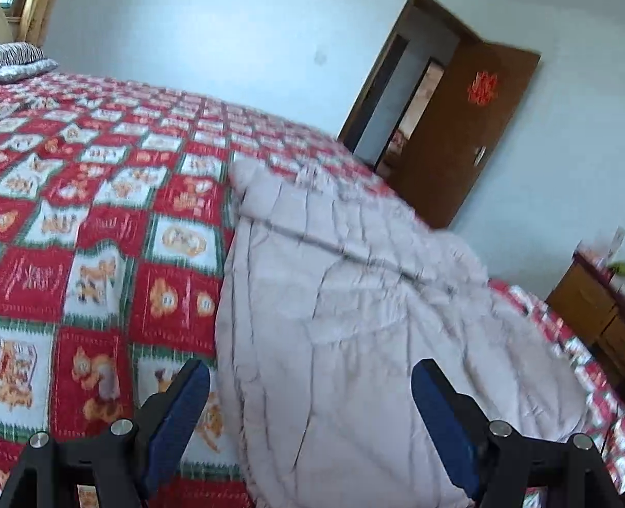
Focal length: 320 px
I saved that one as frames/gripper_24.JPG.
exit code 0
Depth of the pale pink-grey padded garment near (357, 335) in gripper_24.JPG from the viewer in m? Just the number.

0.276

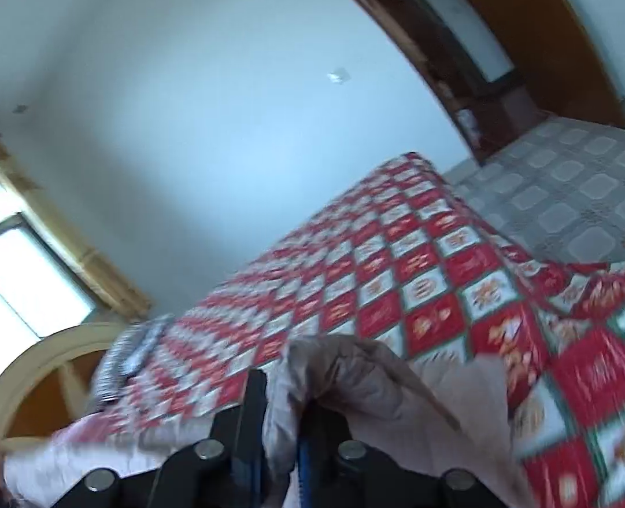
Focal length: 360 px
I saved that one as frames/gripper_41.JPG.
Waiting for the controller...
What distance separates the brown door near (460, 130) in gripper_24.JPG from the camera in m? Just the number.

2.349

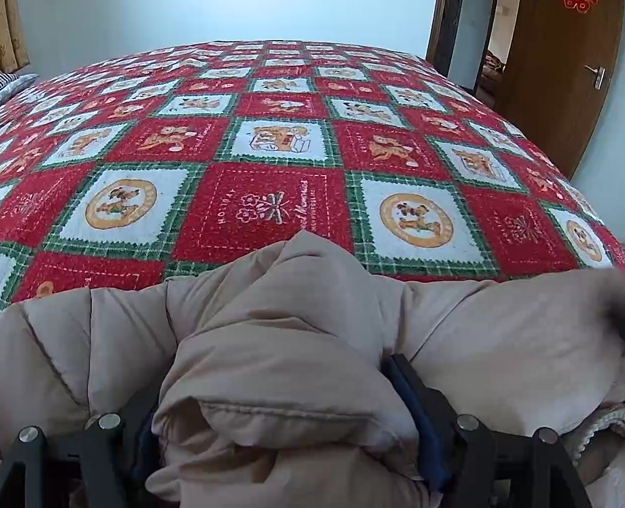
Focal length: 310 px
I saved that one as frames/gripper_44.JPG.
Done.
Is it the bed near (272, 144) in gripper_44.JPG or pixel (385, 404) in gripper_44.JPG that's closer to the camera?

pixel (385, 404) in gripper_44.JPG

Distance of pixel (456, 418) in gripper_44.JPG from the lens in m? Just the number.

0.075

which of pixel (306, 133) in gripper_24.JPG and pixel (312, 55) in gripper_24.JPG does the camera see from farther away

pixel (312, 55) in gripper_24.JPG

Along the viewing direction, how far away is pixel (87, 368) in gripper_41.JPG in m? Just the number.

1.633

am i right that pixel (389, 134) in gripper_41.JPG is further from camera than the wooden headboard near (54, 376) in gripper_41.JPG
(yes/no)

Yes.

